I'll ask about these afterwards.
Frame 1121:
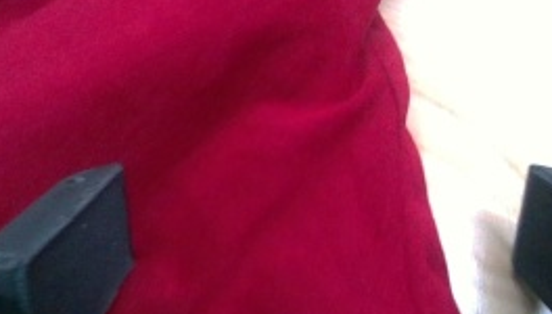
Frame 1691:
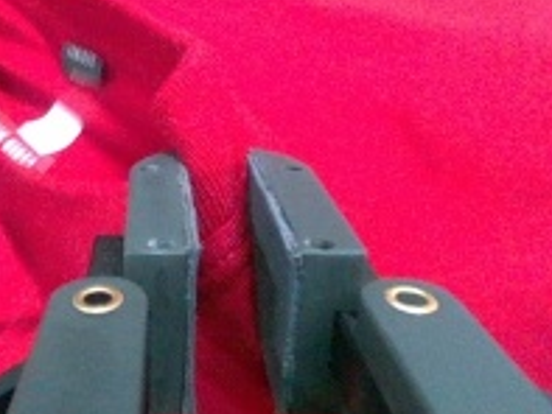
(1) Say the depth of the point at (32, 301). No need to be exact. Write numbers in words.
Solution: sixteen centimetres
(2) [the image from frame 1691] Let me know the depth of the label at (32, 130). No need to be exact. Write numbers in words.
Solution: nineteen centimetres
